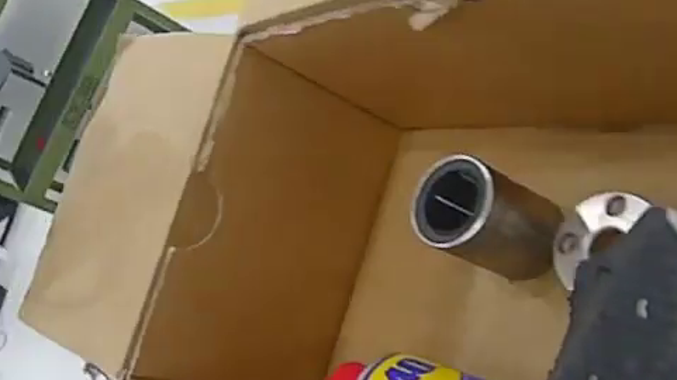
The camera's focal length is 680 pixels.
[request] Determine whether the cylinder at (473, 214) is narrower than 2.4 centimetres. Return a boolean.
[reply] false
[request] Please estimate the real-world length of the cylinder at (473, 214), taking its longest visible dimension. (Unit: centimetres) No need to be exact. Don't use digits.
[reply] eight centimetres
